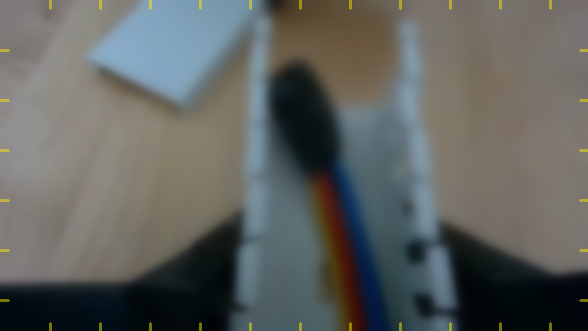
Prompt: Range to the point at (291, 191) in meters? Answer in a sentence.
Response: The camera is separated from the point at (291, 191) by 0.116 metres.

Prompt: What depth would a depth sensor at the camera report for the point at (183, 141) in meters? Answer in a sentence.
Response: In this image, the depth of the point at (183, 141) is roughly 0.125 metres.

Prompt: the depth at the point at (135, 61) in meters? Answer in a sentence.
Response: The point at (135, 61) lies at roughly 0.134 metres from the camera.

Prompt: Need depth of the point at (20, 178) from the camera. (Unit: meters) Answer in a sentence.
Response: The point at (20, 178) lies at roughly 0.117 metres from the camera.

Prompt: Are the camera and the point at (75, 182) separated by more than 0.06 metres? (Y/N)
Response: Y

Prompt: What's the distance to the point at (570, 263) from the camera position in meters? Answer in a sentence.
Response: In camera coordinates, the point at (570, 263) has a depth of 0.111 metres.

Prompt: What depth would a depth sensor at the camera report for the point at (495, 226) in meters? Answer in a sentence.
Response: The distance between the lens and the point at (495, 226) is 0.115 metres.

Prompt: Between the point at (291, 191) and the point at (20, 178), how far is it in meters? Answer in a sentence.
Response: The distance of the point at (20, 178) from the point at (291, 191) is about 0.108 metres.

